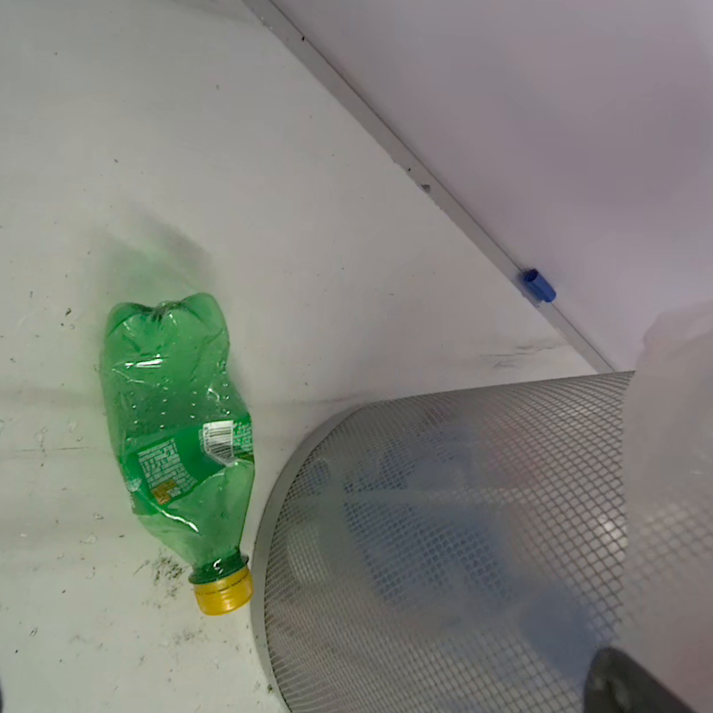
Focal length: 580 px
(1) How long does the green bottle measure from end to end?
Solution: Approx. 0.148 m
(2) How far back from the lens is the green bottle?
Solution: Approx. 0.298 m
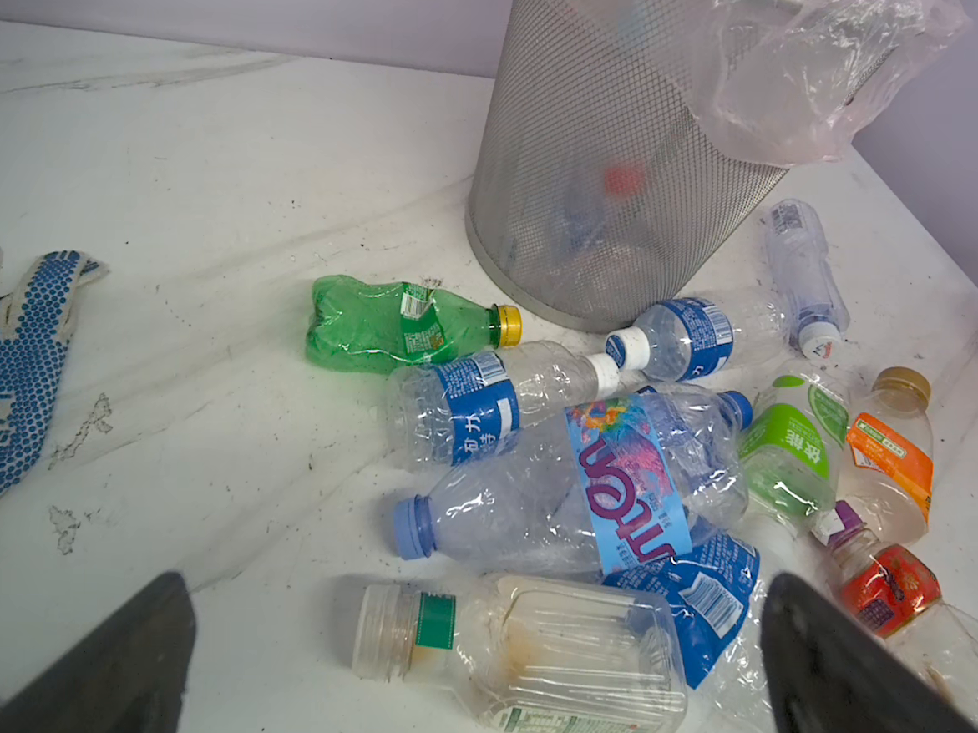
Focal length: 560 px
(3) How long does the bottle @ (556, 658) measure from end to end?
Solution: Approx. 0.167 m
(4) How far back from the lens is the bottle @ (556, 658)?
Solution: Approx. 0.281 m
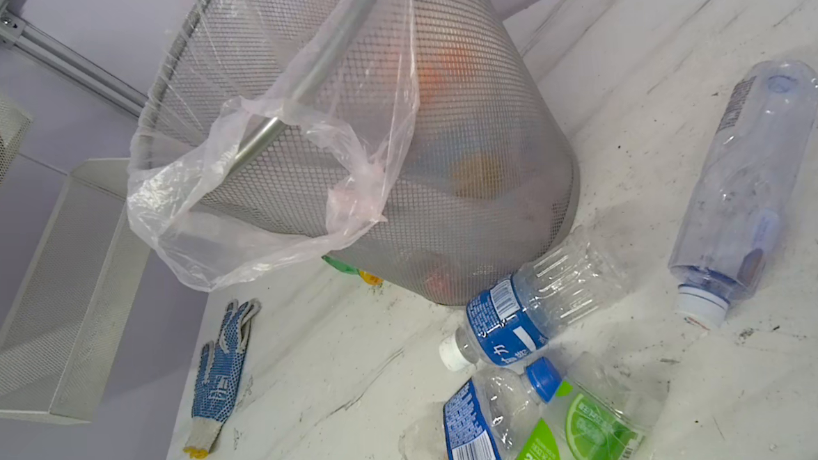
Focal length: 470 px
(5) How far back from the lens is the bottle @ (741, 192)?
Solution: Approx. 0.312 m
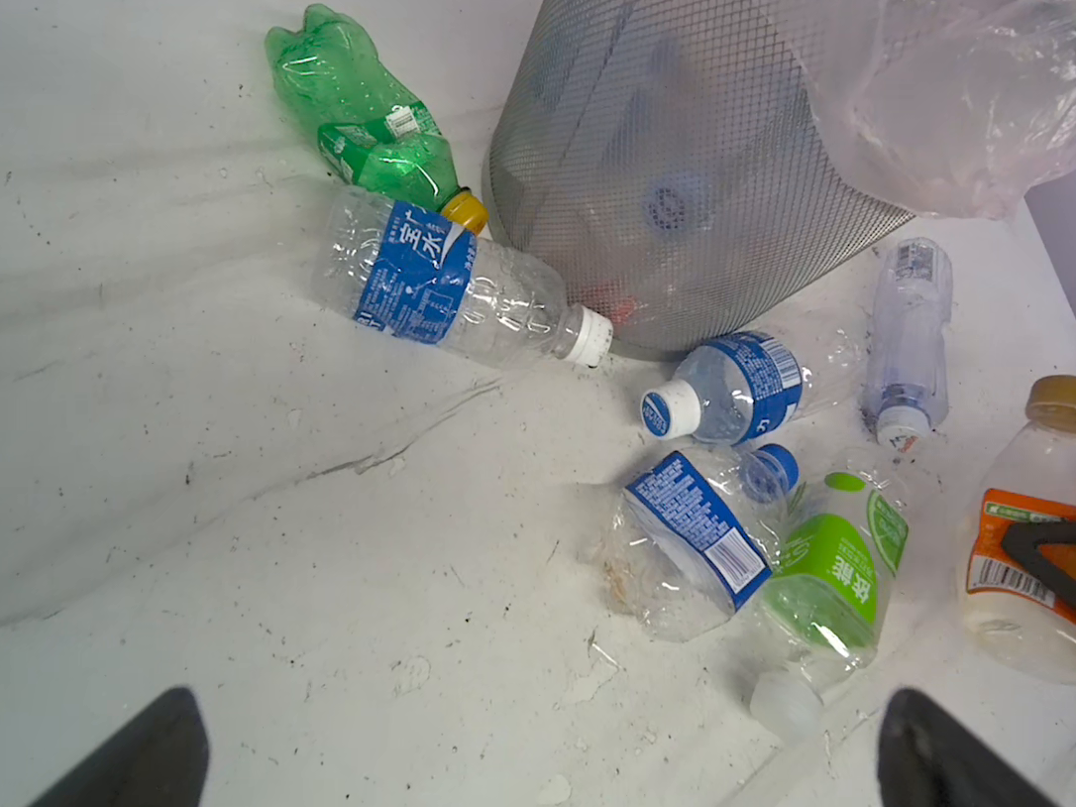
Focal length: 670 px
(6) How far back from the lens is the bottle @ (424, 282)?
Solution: Approx. 0.334 m
